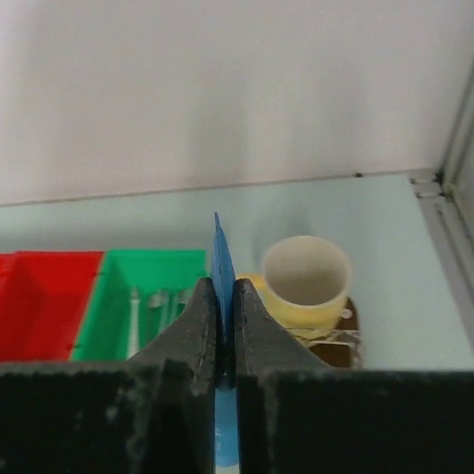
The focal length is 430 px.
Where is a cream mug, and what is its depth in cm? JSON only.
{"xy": [303, 280], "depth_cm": 43.5}
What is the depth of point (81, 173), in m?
0.668
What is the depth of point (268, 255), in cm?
39.9
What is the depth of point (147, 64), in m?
0.533
